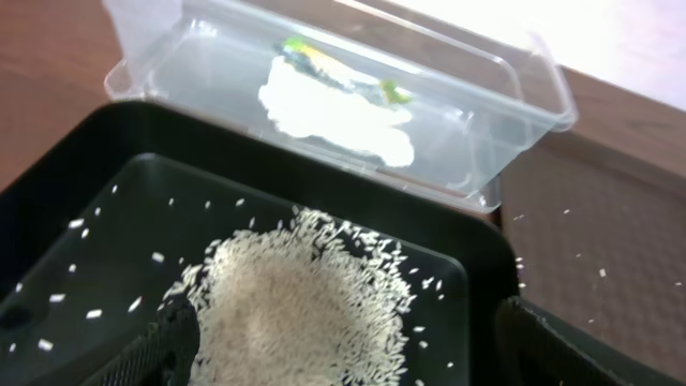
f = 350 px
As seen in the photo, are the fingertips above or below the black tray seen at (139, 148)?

below

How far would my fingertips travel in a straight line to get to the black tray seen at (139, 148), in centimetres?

20.6

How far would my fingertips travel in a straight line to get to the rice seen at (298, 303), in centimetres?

11.7

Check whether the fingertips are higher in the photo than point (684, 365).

yes

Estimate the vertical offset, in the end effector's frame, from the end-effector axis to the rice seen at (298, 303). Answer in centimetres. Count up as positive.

-7.6

